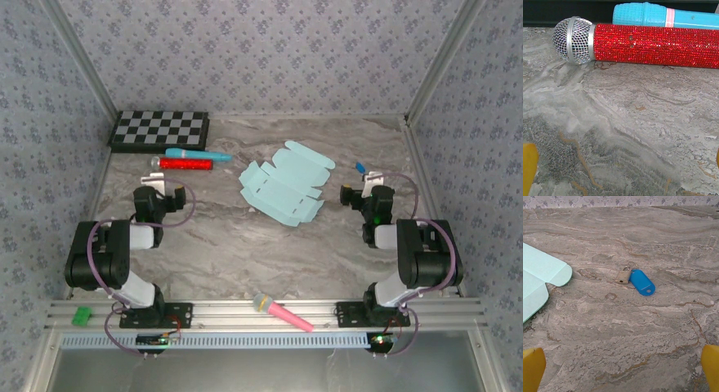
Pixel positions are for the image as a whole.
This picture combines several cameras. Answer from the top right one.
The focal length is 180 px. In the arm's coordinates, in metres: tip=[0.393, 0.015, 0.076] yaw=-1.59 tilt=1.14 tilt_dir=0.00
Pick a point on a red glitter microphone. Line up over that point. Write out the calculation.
Red glitter microphone: at (667, 46)
Spot straight below the gripper: (628, 180)
Error right in the image: about 0.041 m
Error up in the image: about 0.114 m
Image right, in the arm's axes = (cos(yaw), sin(yaw)) = (cos(-1.59), sin(-1.59)) = (-0.019, -1.000)
Image up, in the arm's axes = (-sin(yaw), cos(yaw)) = (1.000, -0.019)
Move = error right * image right + error up * image up = 0.041 * (-0.019, -1.000) + 0.114 * (1.000, -0.019) = (0.113, -0.043) m
Goal = tip + move = (0.393, 0.015) + (0.113, -0.043) = (0.506, -0.028) m
Length of the move = sqrt(0.113^2 + (-0.043)^2) = 0.121 m
Lined up before moving (within 0.02 m)? 0.121 >= 0.02, so no
